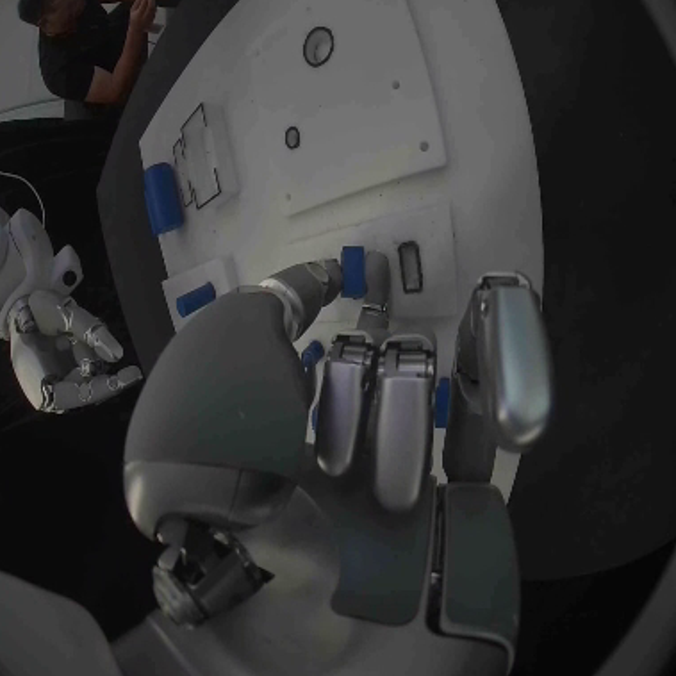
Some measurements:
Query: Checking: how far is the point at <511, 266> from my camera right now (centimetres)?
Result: 11.5
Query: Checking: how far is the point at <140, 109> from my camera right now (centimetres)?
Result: 20.2
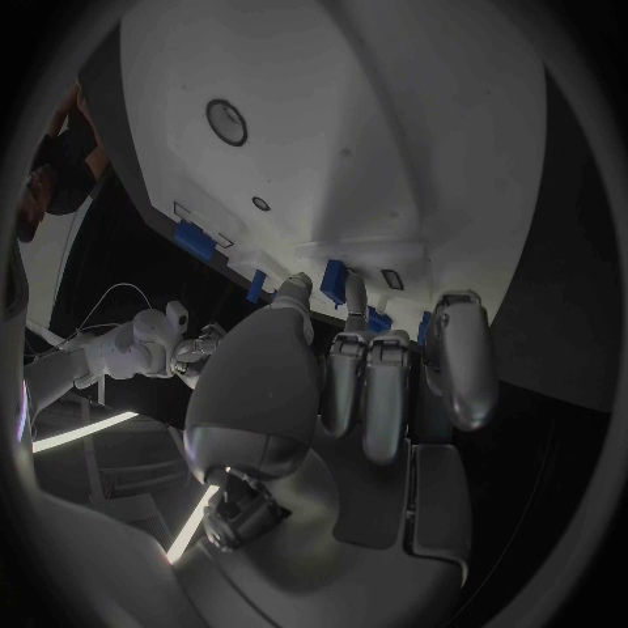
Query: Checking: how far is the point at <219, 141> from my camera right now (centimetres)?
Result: 6.5
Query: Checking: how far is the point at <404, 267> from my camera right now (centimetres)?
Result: 9.9
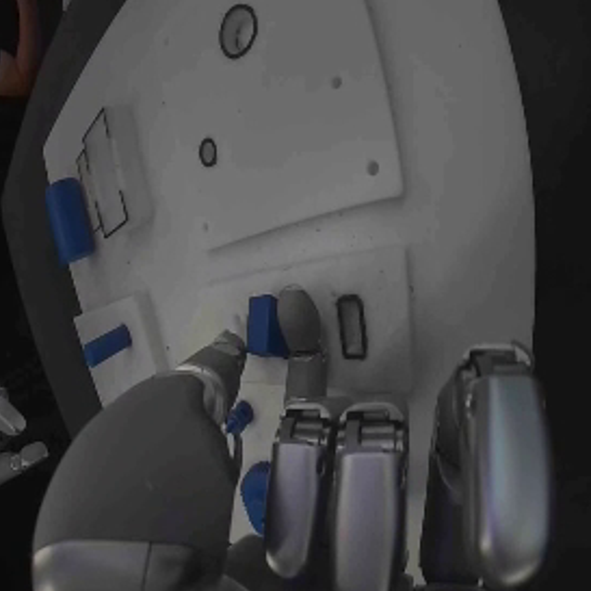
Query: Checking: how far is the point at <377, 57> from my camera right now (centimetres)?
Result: 10.1
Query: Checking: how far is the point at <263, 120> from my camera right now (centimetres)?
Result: 12.7
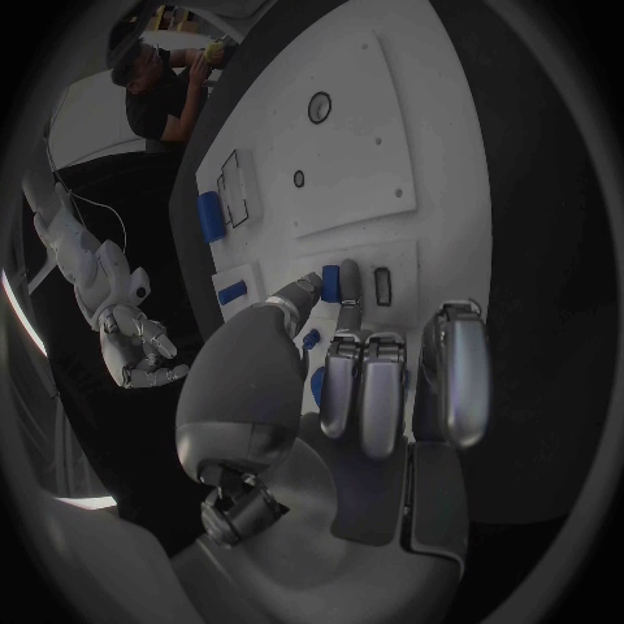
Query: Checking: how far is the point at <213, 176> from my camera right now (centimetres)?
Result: 22.1
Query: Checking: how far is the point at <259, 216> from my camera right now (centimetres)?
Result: 18.0
